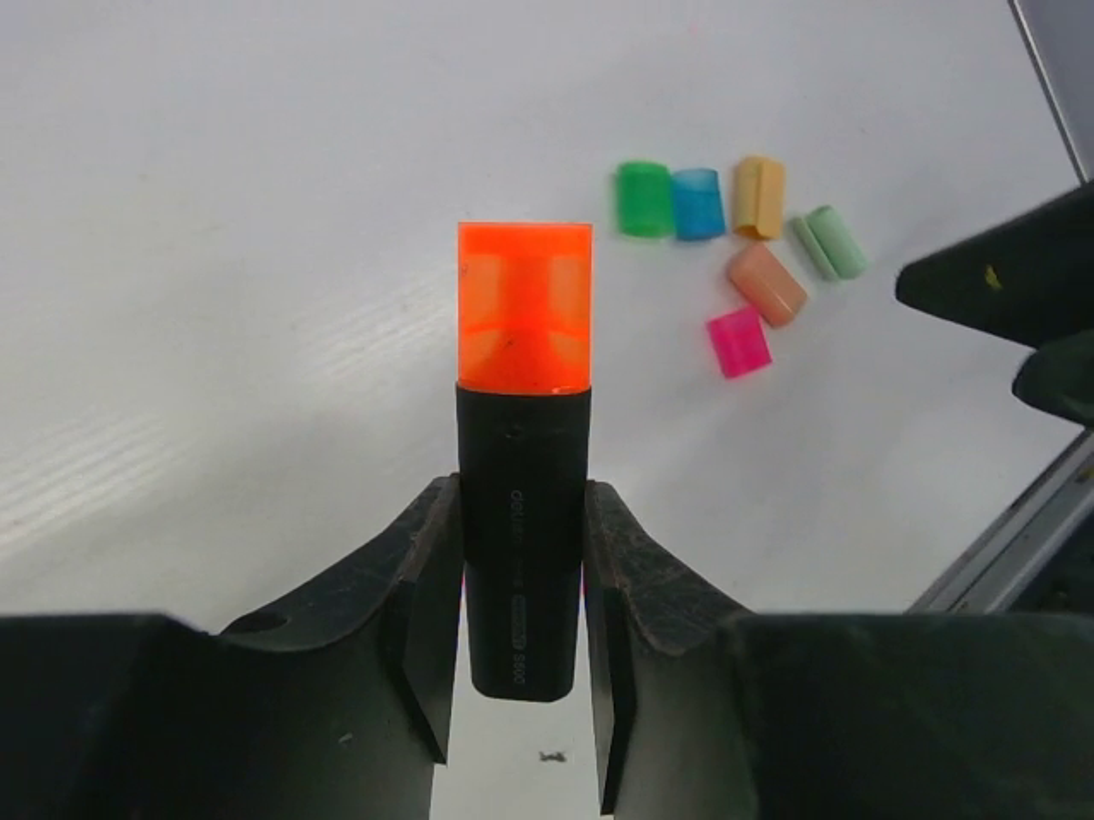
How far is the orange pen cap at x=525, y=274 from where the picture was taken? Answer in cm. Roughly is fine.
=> 12
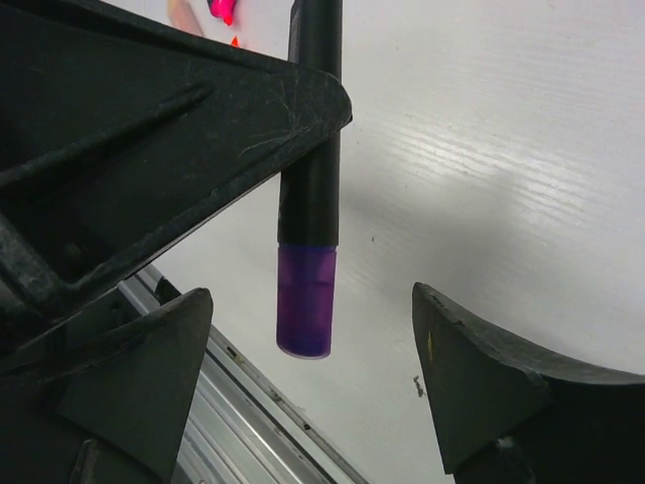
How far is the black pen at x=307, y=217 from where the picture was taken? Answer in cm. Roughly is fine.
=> 11
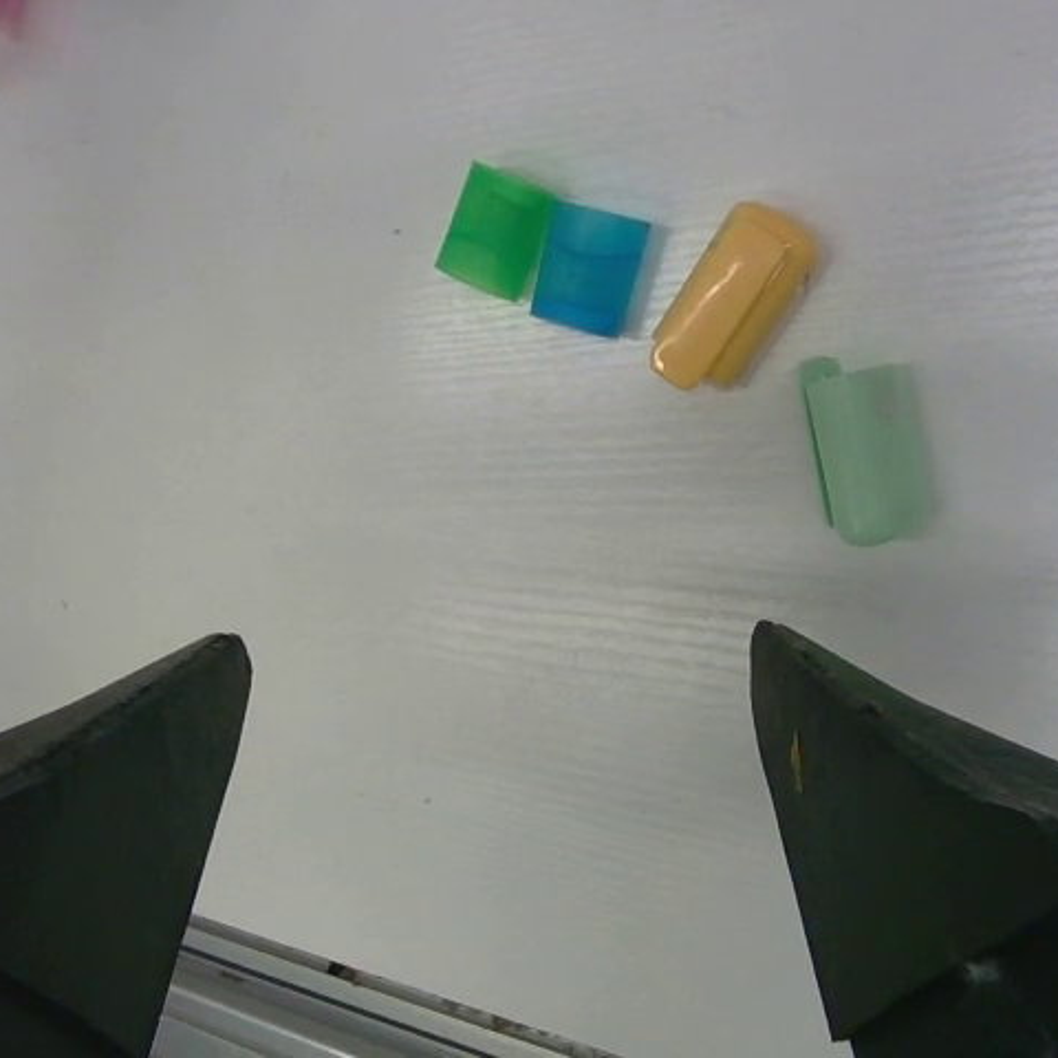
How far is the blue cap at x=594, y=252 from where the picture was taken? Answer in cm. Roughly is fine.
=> 22
